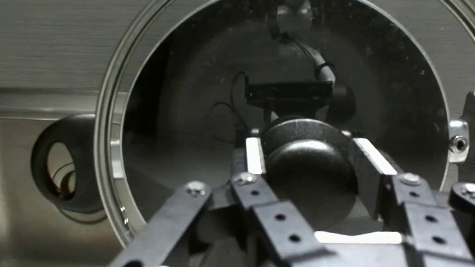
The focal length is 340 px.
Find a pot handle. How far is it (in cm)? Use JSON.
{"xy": [71, 130], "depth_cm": 26.0}
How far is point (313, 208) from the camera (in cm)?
16.0
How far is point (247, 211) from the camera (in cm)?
10.7
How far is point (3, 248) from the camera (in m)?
0.595
